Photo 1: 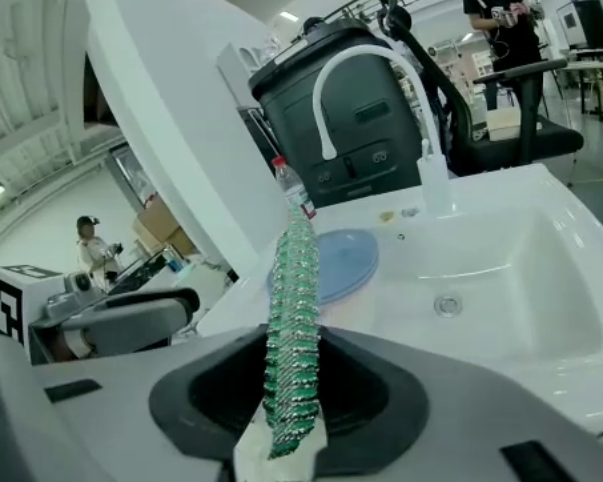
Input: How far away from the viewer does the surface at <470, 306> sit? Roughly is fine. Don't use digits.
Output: Two hundred thirty millimetres.
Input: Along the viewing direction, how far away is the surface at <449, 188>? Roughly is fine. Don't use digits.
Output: Three hundred fifty millimetres.
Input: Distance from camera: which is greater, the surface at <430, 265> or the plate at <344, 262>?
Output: The plate at <344, 262>.
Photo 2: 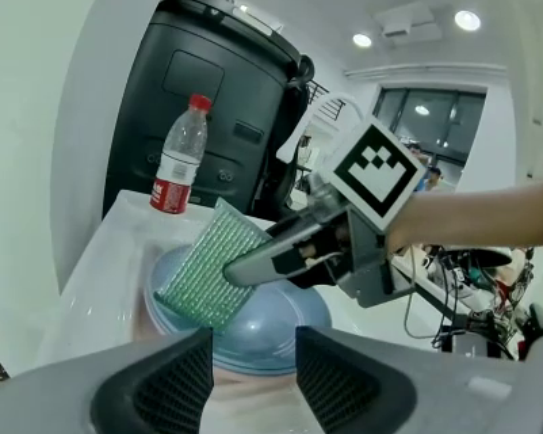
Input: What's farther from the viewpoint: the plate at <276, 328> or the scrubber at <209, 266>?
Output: The plate.
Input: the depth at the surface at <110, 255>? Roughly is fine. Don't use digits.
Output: Two hundred ten millimetres.
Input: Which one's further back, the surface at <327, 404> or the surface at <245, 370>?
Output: The surface at <245, 370>.
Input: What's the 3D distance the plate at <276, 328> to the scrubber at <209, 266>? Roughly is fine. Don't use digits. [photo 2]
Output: One hundred thirty-nine millimetres.
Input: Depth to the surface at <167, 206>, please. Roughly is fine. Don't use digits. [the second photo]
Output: Three hundred twelve millimetres.
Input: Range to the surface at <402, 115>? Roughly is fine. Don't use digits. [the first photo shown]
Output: Five hundred eighty-eight millimetres.
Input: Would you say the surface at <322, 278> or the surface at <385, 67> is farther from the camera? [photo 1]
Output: The surface at <385, 67>.
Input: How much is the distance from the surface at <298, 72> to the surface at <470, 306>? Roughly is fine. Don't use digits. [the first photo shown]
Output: Eight hundred twenty-six millimetres.
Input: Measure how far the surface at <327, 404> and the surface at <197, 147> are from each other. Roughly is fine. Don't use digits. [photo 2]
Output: Three hundred thirty-seven millimetres.
